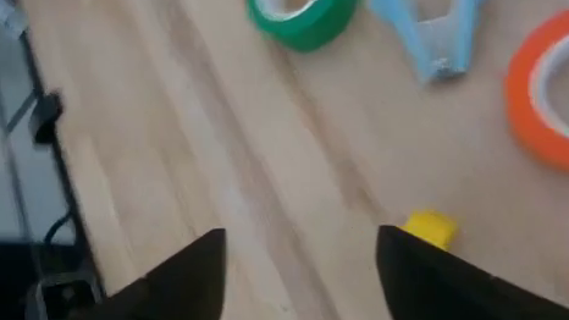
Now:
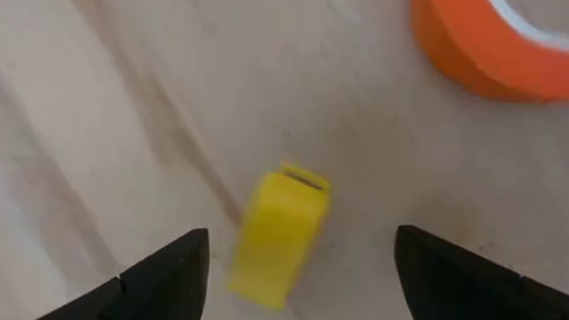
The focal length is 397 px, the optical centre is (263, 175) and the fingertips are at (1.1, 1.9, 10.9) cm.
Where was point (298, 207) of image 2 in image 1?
[435, 230]
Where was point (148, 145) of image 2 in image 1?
[341, 198]
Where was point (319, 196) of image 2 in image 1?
[448, 225]
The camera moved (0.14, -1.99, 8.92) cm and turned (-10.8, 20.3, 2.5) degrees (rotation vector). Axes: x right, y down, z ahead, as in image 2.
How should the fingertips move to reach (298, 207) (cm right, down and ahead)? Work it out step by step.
Same point in image 1: (435, 230)
Lens distortion: small
Without the rotation = (435, 230) rotated by (10.8, -20.3, -2.5) degrees = (284, 149)
Shift in y = 149 - 207 = -58 px
Pixels from centre = 149 - 175 = -26 px
Depth = (focal length × move down - pixels from centre × move ahead) / shift = (397 × (-1.99) - (-26) × 8.92) / (-58) = (-790.03 - (-231.92)) / (-58) = -558.11 / (-58) = 9.6 cm
Right of the camera = (x - centre x) × depth / focal length = (298 - 263) × 9.6 / 397 = 0.8 cm
Down from the camera = (y - centre y) × depth / focal length = (207 - 175) × 9.6 / 397 = 0.8 cm
Offset = (right, down, depth) - fingertips = (0.8, 0.8, 9.6) - (1.1, 1.9, 10.9) = (-0.3, -1.1, -1.3) cm
Would the fingertips close on that exact spot? maybe
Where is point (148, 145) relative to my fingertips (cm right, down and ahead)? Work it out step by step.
Same point in image 1: (341, 198)
Lens distortion: small
Without the rotation = (341, 198) rotated by (10.8, -20.3, -2.5) degrees = (198, 122)
Shift in x = 198 - 148 = 50 px
Pixels from centre = 198 - 263 = -65 px
Depth = (focal length × move right - pixels from centre × move ahead) / shift = (397 × 0.14 - (-65) × 8.92) / 50 = (55.58 - (-579.8)) / 50 = 635.38 / 50 = 12.7 cm
Right of the camera = (x - centre x) × depth / focal length = (148 - 263) × 12.7 / 397 = -3.7 cm
Down from the camera = (y - centre y) × depth / focal length = (145 - 175) × 12.7 / 397 = -1.0 cm
Offset = (right, down, depth) - fingertips = (-3.7, -1.0, 12.7) - (1.1, 1.9, 10.9) = (-4.8, -2.9, 1.8) cm
Would the fingertips close on that exact spot? no
